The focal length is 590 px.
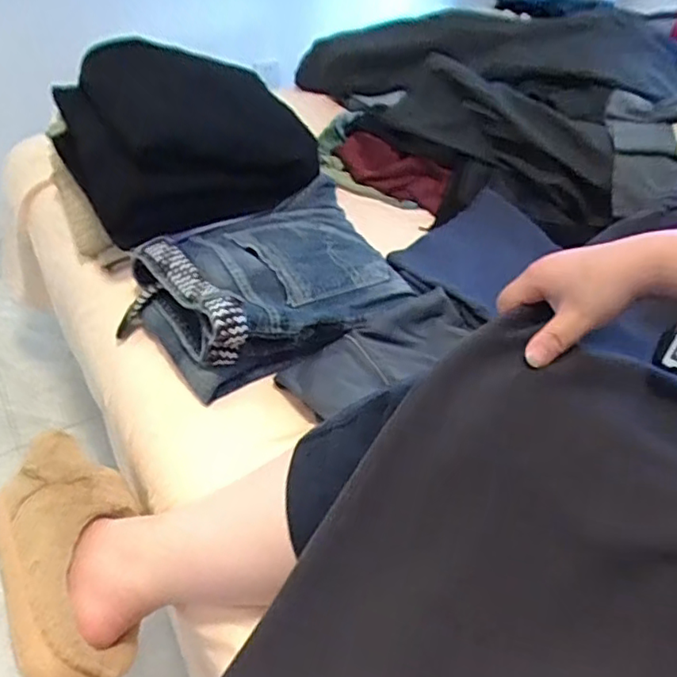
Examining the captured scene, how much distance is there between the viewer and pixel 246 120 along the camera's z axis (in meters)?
0.880

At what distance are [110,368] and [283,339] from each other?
0.242 metres

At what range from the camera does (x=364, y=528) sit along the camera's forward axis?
0.406 metres

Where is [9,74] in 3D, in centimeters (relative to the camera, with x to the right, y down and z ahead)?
(-80.7, -64.6, 144.8)

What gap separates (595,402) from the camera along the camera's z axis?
0.427m

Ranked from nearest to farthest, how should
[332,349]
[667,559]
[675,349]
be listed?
1. [667,559]
2. [675,349]
3. [332,349]

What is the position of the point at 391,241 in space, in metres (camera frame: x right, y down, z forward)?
(0.095, -0.174, 1.059)

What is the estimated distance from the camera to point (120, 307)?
77.3 cm

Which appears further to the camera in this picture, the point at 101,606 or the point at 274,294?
the point at 274,294

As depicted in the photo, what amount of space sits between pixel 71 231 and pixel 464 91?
68.0 cm

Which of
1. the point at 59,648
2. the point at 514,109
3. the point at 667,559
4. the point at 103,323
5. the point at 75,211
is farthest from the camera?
the point at 514,109

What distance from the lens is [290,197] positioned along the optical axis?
2.800ft

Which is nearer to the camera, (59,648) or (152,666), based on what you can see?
(59,648)

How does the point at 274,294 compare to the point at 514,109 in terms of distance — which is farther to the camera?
the point at 514,109

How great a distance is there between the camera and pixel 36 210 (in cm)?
98.9

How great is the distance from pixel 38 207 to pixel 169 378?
0.487 m

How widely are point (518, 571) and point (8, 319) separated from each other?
1438 millimetres

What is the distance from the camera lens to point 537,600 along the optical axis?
14.10 inches

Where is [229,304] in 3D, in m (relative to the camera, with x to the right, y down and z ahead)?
(-0.117, -0.037, 0.636)

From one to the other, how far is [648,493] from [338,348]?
38.5 centimetres

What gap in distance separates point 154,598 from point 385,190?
2.309ft

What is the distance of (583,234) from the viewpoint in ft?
2.962

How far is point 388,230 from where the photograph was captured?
1.039m
